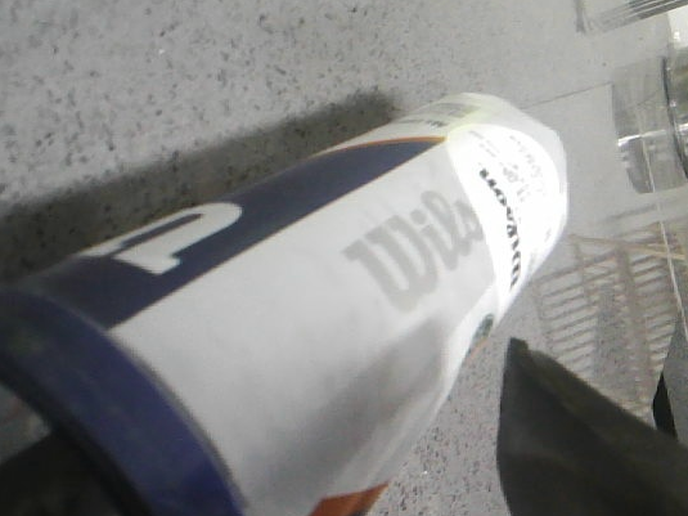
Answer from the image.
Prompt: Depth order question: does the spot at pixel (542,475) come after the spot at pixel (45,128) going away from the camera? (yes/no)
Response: no

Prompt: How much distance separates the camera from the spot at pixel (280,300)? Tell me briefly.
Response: Roughly 104 millimetres from the viewpoint.

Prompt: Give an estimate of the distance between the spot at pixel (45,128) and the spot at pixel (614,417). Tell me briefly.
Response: 131 millimetres or so.

